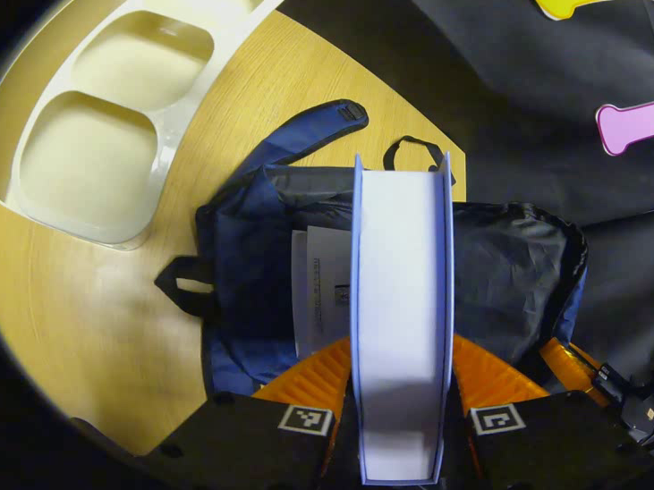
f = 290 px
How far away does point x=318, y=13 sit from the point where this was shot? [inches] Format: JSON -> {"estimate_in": 12.0}
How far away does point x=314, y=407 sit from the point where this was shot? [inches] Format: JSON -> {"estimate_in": 3.3}
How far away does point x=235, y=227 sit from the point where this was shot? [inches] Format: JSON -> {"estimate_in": 10.5}
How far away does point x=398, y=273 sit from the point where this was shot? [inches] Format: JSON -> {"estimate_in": 4.3}
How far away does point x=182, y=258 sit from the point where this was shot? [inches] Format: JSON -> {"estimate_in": 10.2}
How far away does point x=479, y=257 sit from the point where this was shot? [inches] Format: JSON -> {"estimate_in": 8.9}
